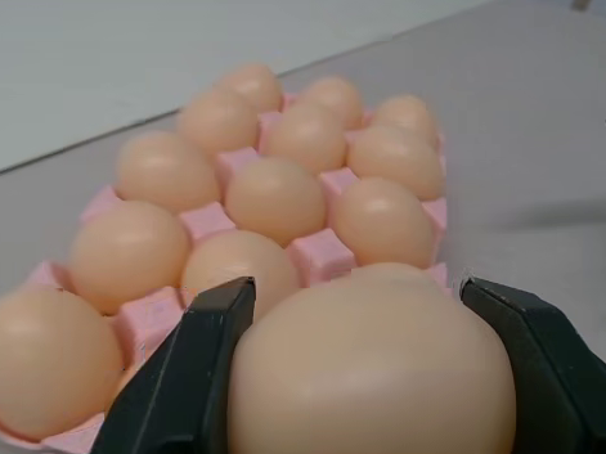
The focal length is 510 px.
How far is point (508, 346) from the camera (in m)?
0.08
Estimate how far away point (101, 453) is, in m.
0.06
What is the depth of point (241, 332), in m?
0.08
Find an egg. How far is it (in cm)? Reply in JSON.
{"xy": [45, 356], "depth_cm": 13.2}
